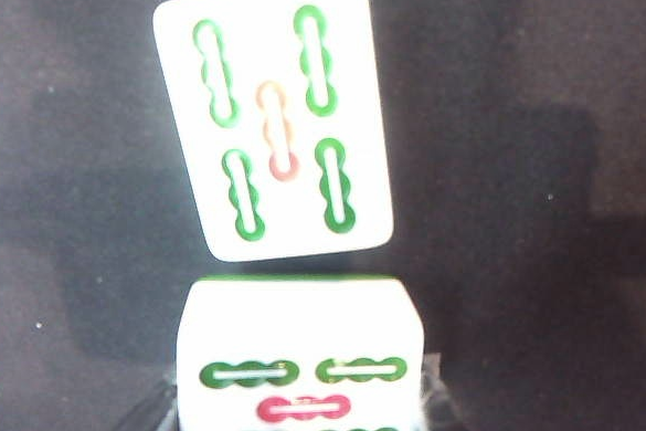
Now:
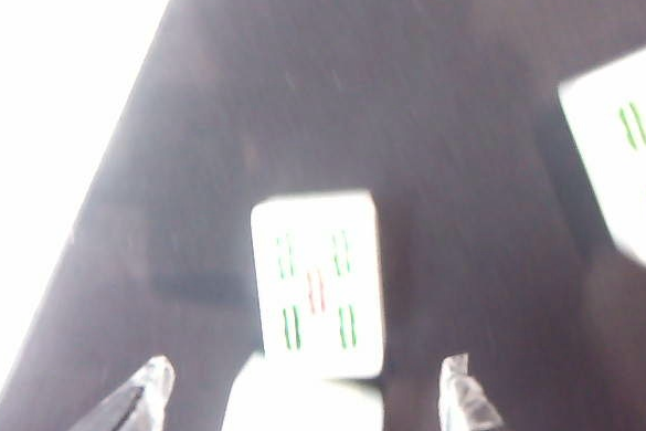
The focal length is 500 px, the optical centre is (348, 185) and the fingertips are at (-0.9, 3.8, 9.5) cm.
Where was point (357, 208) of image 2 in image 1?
out of view
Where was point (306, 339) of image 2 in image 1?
[272, 222]
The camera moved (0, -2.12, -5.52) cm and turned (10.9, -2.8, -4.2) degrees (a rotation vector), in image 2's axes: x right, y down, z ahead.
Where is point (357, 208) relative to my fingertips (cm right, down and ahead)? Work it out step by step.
In image 1: out of view, so can't triangulate
Estimated depth ≈ 14.0 cm
Right of the camera = (x − centre x) × depth / focal length = (357 − 348) × 14.0 / 500 = 0.3 cm
Down from the camera = (y − centre y) × depth / focal length = (208 − 185) × 14.0 / 500 = 0.6 cm
From the fingertips = (right, down, depth) − fingertips = (0.3, 0.6, 14.0) − (-0.9, 3.8, 9.5) = (1.2, -3.2, 4.5) cm
If I closed now, would that point be between the fingertips? no
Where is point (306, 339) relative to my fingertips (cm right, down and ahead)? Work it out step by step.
In image 1: (272, 222)
Lens distortion: small
With the camera's turn undone = (272, 222) rotated by (-10.9, 2.8, 4.2) degrees = (289, 315)
Disparity in y = 315 − 339 = -24 px
Pixels from centre = 315 − 185 = 130 px
Depth = (focal length × move down − pixels from centre × move ahead) / disparity = (500 × (-2.12) − 130 × (-5.52)) / (-24) = (-1060 − (-717.6)) / (-24) = -342.4 / (-24) = 14.3 cm
Right of the camera = (x − centre x) × depth / focal length = (306 − 348) × 14.3 / 500 = -1.2 cm
Down from the camera = (y − centre y) × depth / focal length = (339 − 185) × 14.3 / 500 = 4.4 cm
From the fingertips = (right, down, depth) − fingertips = (-1.2, 4.4, 14.3) − (-0.9, 3.8, 9.5) = (-0.3, 0.6, 4.8) cm
If I closed now, would that point be between the fingertips? no
